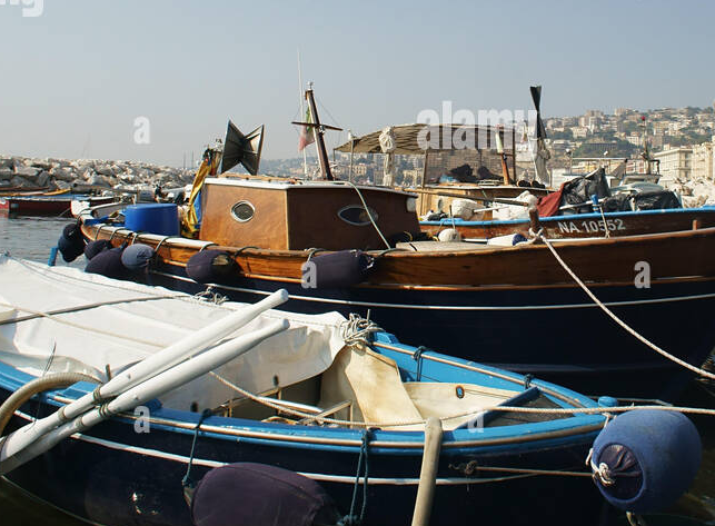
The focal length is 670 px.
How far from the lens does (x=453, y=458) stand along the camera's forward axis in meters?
4.19

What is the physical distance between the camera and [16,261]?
9476mm

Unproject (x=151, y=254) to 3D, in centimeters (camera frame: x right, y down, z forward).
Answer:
(-324, -21, 1169)

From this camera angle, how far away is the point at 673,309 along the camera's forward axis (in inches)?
311

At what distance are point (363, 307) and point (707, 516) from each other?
496 cm

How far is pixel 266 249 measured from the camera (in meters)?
10.3

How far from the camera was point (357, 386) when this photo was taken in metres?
6.11

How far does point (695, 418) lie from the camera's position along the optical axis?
8665mm

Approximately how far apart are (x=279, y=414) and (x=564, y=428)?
9.32 feet

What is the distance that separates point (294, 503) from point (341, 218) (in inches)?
255

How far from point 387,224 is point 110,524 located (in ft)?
20.3

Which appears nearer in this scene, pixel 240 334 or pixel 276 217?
pixel 240 334

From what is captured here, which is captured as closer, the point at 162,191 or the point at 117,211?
the point at 117,211

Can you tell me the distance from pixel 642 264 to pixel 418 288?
295cm

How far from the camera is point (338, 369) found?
6.44m

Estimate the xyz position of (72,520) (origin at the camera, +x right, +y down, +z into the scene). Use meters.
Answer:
(-2.27, 2.08, 6.32)

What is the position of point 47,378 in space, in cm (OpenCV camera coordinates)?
(-219, 80, 547)

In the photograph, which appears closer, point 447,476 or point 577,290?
point 447,476

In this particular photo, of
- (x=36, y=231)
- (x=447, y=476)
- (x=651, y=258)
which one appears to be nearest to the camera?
(x=447, y=476)

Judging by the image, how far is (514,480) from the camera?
4.21 metres

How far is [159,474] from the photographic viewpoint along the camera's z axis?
514cm

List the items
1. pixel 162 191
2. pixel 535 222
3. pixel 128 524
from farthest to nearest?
pixel 162 191, pixel 535 222, pixel 128 524

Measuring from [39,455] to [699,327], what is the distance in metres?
7.08
